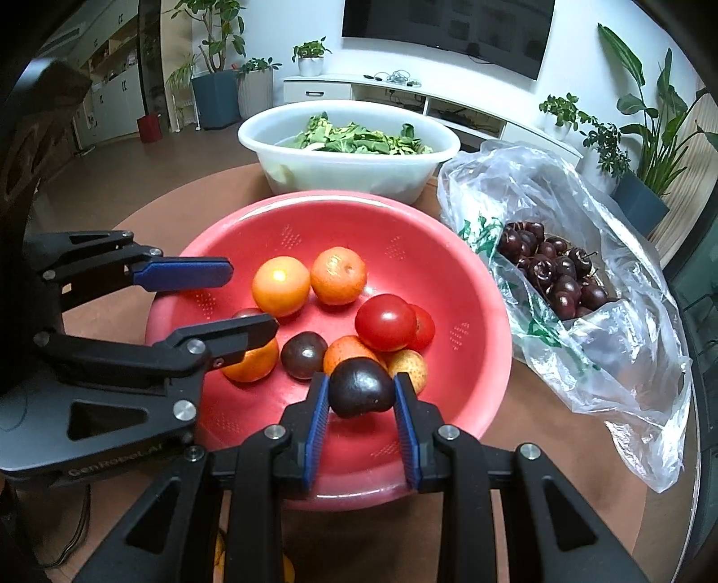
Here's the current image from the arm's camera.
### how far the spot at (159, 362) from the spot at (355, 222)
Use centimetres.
16.2cm

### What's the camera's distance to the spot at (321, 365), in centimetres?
15.1cm

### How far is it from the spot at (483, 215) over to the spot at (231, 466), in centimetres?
20.2cm

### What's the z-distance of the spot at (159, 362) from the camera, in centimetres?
7.0cm

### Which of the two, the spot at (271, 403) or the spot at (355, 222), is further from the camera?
the spot at (355, 222)

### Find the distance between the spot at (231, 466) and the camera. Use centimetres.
6.6cm

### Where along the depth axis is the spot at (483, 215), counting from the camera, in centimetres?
17.4cm

